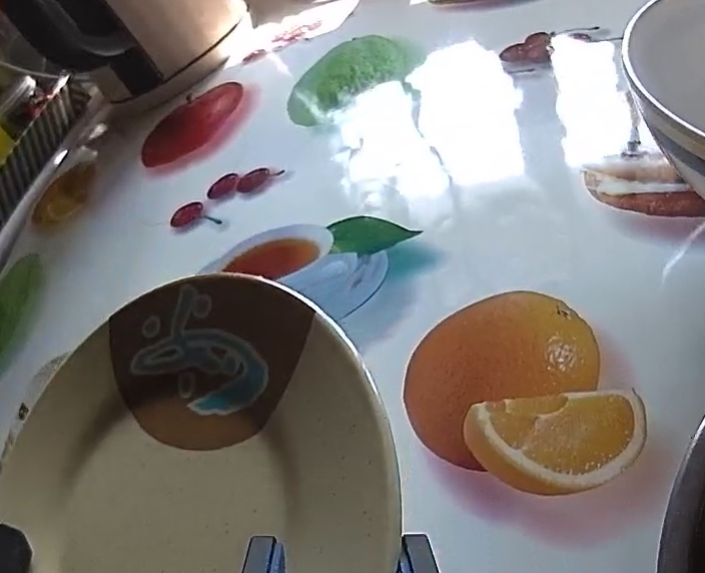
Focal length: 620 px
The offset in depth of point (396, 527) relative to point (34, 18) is -22.6 cm.
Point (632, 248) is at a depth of 19.8 cm.
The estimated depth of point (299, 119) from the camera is 34.0 cm.
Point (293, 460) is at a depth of 13.0 cm.
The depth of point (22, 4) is 32.1 cm.
